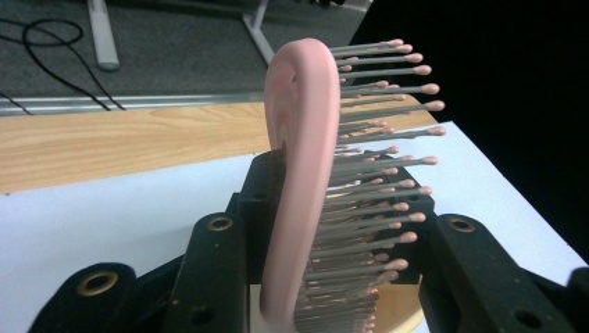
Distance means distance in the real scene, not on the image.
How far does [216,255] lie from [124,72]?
136.7cm

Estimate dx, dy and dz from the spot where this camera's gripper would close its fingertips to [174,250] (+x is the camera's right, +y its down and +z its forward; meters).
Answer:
(-0.104, 0.063, 0.123)

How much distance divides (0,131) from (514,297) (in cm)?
36.8

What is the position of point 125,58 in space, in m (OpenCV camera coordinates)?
(-0.702, -0.450, 1.245)

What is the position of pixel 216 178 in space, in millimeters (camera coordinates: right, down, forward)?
(-75, 11, 289)

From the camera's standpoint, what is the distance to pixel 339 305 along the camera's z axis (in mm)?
86

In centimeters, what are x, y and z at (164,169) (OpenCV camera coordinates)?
(-11.9, 0.3, 27.6)

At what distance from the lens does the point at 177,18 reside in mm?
1545

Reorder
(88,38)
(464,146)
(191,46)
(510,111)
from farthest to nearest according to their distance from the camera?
(191,46), (88,38), (510,111), (464,146)

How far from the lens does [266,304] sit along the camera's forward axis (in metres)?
0.068

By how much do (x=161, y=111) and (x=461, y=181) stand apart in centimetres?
41.5

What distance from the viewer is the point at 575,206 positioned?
758 mm

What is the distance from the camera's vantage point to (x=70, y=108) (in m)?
1.007

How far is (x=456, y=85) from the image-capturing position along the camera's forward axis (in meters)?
1.040

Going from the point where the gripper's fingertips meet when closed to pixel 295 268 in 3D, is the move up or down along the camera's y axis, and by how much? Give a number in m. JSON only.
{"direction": "down", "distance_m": 0.019}

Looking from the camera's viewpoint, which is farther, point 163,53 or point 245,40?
point 245,40

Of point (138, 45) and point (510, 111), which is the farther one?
point (138, 45)

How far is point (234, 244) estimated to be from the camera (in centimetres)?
6.6

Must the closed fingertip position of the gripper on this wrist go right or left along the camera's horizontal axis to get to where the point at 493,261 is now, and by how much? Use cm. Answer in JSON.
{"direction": "right", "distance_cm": 3.0}

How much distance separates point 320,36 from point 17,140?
1962 millimetres

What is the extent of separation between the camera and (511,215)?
1.409 feet

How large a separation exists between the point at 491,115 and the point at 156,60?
1.304 meters

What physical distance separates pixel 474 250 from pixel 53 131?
0.346 m

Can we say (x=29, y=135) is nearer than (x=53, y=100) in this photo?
Yes

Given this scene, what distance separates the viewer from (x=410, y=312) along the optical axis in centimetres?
15.1

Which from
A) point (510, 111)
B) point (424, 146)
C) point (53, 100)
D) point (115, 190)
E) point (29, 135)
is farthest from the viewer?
point (53, 100)

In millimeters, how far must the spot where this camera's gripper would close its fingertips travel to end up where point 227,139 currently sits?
257
